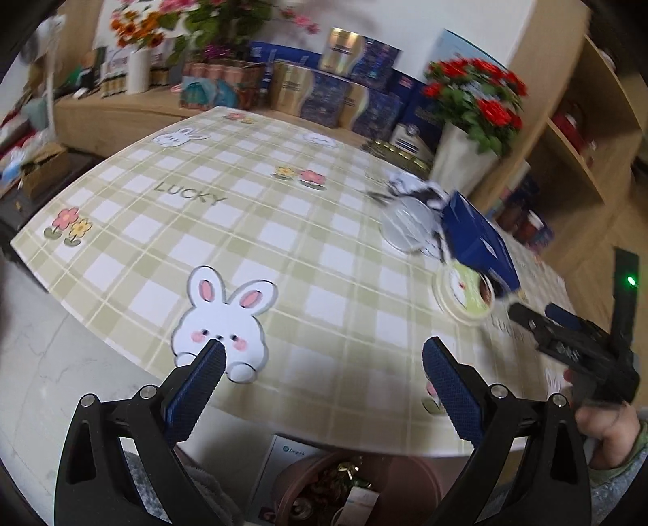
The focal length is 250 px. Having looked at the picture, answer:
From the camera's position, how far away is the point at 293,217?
0.28 metres

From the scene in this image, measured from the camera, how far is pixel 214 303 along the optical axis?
0.591 feet

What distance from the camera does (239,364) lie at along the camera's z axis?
6.16 inches

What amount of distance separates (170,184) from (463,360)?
15.32 inches

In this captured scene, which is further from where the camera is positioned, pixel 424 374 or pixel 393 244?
pixel 393 244

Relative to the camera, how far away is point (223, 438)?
1.512ft

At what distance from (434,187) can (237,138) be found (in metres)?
0.33

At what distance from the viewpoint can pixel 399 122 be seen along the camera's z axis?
2.292 ft

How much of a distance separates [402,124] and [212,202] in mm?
719

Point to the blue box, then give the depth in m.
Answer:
(478, 239), 0.251 m

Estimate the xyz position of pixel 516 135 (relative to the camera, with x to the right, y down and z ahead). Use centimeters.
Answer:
(52.6, -36.1, 44.7)

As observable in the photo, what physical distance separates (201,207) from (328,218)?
5.87 inches

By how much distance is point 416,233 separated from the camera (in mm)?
293

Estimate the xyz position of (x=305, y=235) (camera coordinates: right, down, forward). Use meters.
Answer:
(-0.018, -0.036, 0.265)

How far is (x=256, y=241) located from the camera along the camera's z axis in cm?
23.6

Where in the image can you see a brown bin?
(344, 486)

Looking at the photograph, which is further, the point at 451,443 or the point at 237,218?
the point at 237,218

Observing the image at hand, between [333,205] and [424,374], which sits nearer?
[424,374]

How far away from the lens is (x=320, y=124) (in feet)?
2.19
